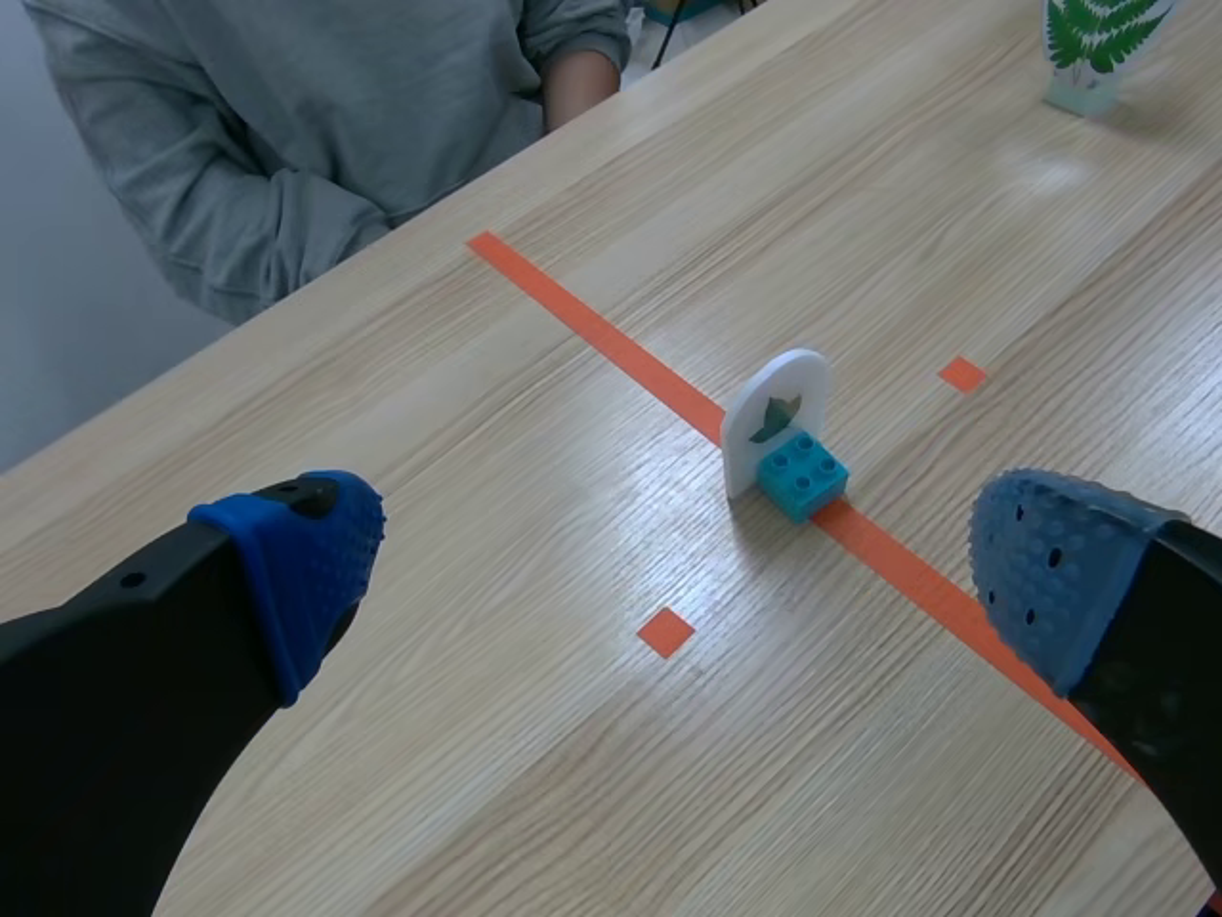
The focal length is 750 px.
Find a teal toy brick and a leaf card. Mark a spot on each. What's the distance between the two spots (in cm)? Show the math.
Teal toy brick: pixel (802, 472), depth ≈ 36.7 cm
Leaf card: pixel (781, 405), depth ≈ 34.9 cm
Gap across the image ≈ 3.4 cm
Depth gap = 36.7 − 34.9 = 1.8 cm
Total distance = √(gap across the image² + depth gap²) = √(3.4² + 1.8²) = 3.8 cm
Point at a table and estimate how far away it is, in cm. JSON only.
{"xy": [442, 767], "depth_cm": 33.8}
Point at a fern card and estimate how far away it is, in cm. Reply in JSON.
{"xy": [1098, 35], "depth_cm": 48.4}
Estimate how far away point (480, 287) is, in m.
0.522
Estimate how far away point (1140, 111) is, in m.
0.507
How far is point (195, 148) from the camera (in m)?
0.673
